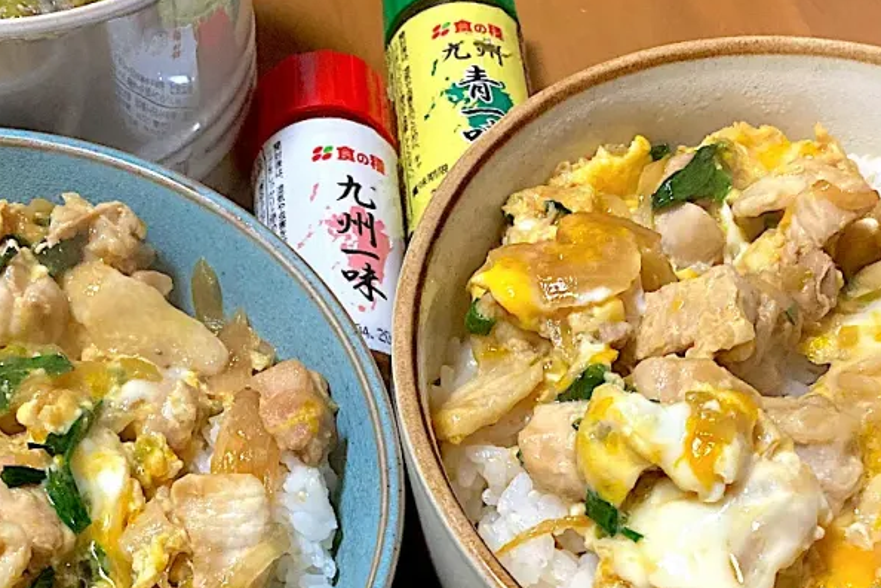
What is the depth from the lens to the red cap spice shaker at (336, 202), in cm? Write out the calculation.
Opposite edges: (370, 68), (369, 348)
True size parallel to the image plane ~ 8.0 cm
Size in the image = sqrt((370 - 369)**2 + (348 - 68)**2) = 280 px
Focal length ~ 1570 px
Distance from the camera = focal length * true size / size in the image = 1570 * 8.0 / 280 = 44.9 cm
